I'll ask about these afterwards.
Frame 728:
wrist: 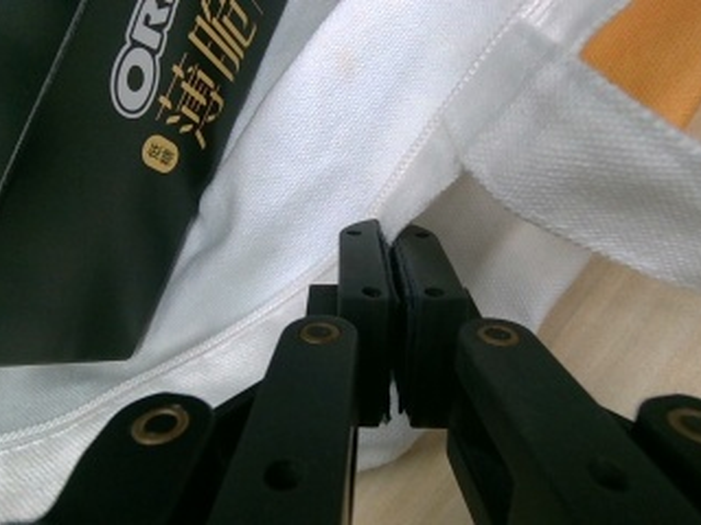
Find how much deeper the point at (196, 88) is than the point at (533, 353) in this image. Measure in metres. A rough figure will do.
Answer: 0.05 m.
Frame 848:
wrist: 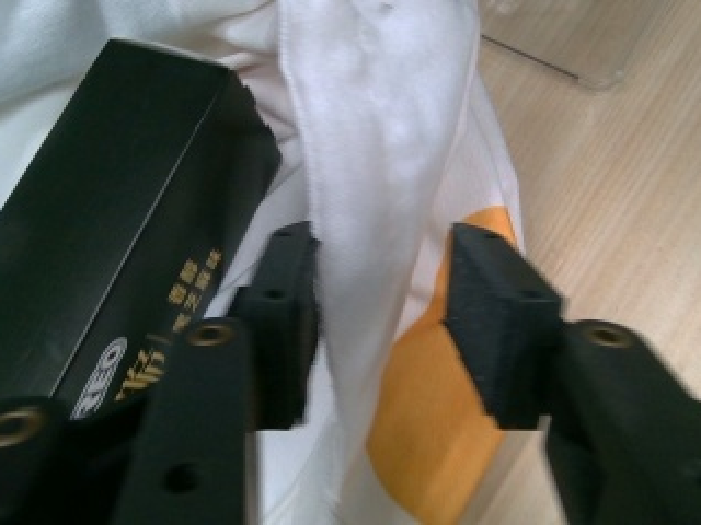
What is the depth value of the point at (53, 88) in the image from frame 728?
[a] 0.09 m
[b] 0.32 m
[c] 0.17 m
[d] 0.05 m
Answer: [a] 0.09 m
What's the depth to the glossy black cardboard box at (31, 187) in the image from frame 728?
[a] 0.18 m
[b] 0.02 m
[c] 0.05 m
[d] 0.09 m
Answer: [d] 0.09 m
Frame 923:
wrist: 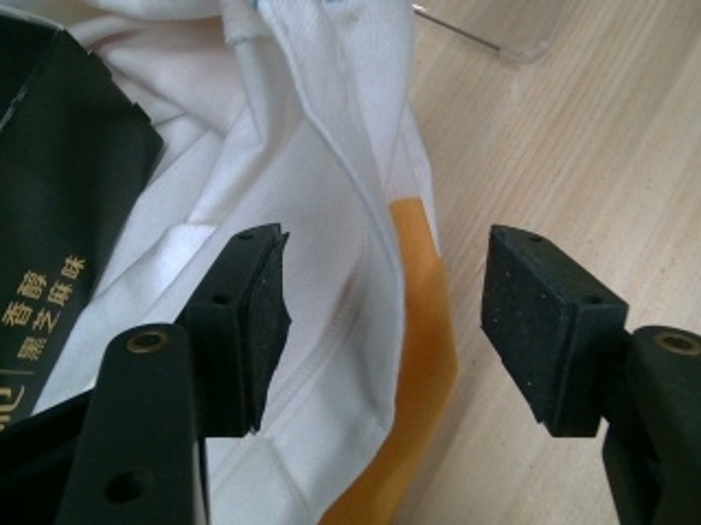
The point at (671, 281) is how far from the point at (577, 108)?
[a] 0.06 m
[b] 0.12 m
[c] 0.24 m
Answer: [a] 0.06 m
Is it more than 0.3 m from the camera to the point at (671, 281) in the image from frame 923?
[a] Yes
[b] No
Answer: [b] No
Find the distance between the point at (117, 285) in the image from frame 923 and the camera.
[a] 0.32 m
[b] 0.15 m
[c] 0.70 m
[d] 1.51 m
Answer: [b] 0.15 m
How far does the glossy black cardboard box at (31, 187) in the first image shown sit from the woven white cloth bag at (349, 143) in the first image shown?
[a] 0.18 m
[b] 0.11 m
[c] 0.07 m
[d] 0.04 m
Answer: [c] 0.07 m
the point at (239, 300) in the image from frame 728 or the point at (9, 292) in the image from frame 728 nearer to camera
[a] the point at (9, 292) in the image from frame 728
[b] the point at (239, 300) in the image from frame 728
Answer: [a] the point at (9, 292) in the image from frame 728
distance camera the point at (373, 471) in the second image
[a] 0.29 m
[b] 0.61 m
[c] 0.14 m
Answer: [c] 0.14 m
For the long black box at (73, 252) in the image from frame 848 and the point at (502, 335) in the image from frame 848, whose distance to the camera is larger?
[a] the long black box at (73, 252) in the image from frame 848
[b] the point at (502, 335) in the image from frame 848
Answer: [a] the long black box at (73, 252) in the image from frame 848
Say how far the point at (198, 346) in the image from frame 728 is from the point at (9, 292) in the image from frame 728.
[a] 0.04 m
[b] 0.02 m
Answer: [a] 0.04 m
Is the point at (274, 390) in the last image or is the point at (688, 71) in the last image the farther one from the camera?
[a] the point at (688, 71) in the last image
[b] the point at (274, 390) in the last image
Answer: [a] the point at (688, 71) in the last image
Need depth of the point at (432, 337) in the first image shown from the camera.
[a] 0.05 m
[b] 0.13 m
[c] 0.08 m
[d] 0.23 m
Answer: [c] 0.08 m
